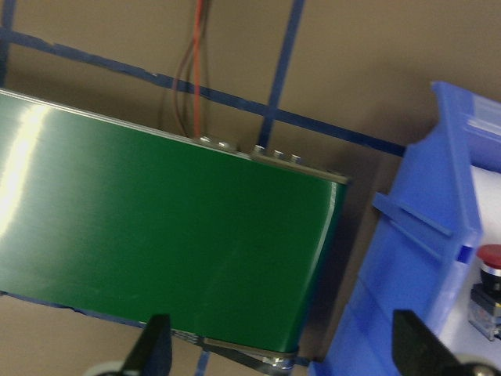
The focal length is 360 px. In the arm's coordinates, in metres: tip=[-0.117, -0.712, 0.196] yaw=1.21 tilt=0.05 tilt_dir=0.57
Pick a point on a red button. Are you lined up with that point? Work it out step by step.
Red button: at (489, 254)
Where the gripper would land: (260, 239)
Error right in the picture ≈ 0.200 m
Error up in the picture ≈ -0.026 m
Picture right, in the arm's axes = (cos(yaw), sin(yaw)) = (cos(1.21), sin(1.21)) = (0.353, 0.936)
Picture up, in the arm's axes = (-sin(yaw), cos(yaw)) = (-0.936, 0.353)
Move = error right × picture right + error up × picture up = 0.200 × (0.353, 0.936) + (-0.026) × (-0.936, 0.353) = (0.095, 0.178) m
Target = tip + move = (-0.117, -0.712) + (0.095, 0.178) = (-0.022, -0.534) m
Length of the move = √(0.095² + 0.178²) = 0.202 m
Lined up (within 0.02 m)? 0.202 ≥ 0.02, so no
